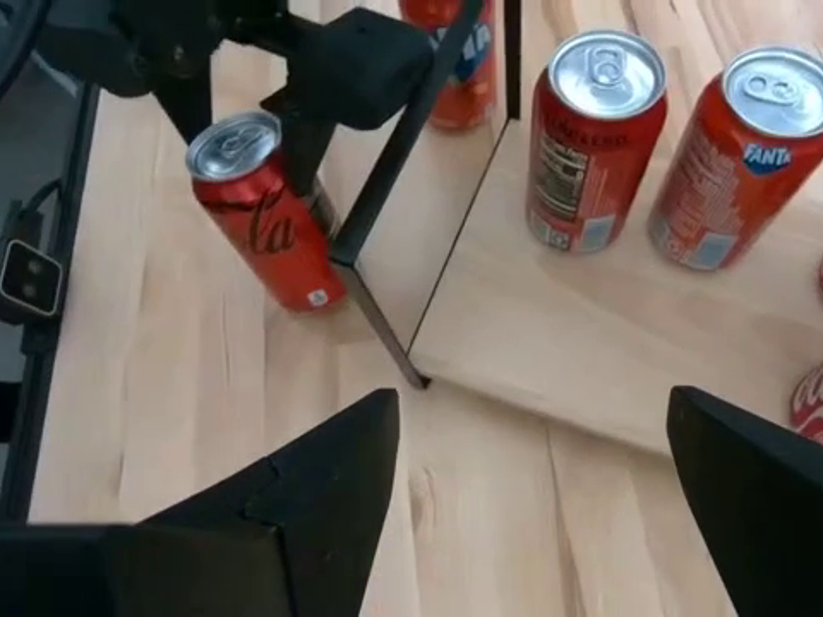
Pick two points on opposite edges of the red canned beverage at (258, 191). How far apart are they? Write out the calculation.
True size ≈ 13.0 cm
Edge pixels: (215, 123), (329, 304)
Apparent size = sqrt((329 - 215)^2 + (304 - 123)^2) = 214 px
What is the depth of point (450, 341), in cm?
33.8
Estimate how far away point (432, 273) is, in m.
0.402
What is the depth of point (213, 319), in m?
0.392
